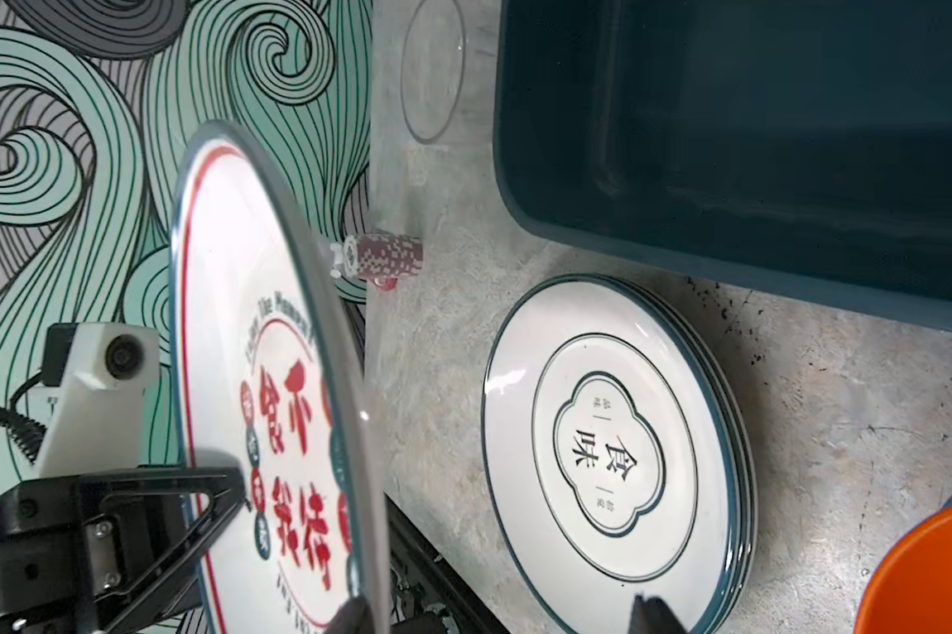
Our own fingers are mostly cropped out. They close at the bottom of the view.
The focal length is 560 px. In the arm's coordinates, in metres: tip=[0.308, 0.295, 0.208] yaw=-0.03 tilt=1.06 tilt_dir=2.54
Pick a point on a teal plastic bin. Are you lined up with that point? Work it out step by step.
Teal plastic bin: pixel (887, 77)
Spot straight below the gripper: (944, 460)
Error right in the image: about -0.011 m
Error up in the image: about 0.136 m
Image right, in the arm's axes = (cos(yaw), sin(yaw)) = (cos(-0.03), sin(-0.03)) = (1.000, -0.030)
Image up, in the arm's axes = (-sin(yaw), cos(yaw)) = (0.030, 1.000)
Move = error right * image right + error up * image up = -0.011 * (1.000, -0.030) + 0.136 * (0.030, 1.000) = (-0.007, 0.136) m
New position = tip + move = (0.308, 0.295) + (-0.007, 0.136) = (0.301, 0.431) m
Length of the move = sqrt((-0.007)^2 + 0.136^2) = 0.136 m
Lined up (within 0.02 m)? 0.136 >= 0.02, so no
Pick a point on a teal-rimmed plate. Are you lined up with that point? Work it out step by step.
Teal-rimmed plate: pixel (615, 455)
Spot straight below the gripper: (944, 460)
Error right in the image: about -0.148 m
Error up in the image: about -0.023 m
Image right, in the arm's axes = (cos(yaw), sin(yaw)) = (cos(-0.03), sin(-0.03)) = (1.000, -0.030)
Image up, in the arm's axes = (-sin(yaw), cos(yaw)) = (0.030, 1.000)
Move = error right * image right + error up * image up = -0.148 * (1.000, -0.030) + (-0.023) * (0.030, 1.000) = (-0.149, -0.019) m
New position = tip + move = (0.308, 0.295) + (-0.149, -0.019) = (0.159, 0.276) m
Length of the move = sqrt((-0.149)^2 + (-0.019)^2) = 0.150 m
Lined up (within 0.02 m)? 0.150 >= 0.02, so no
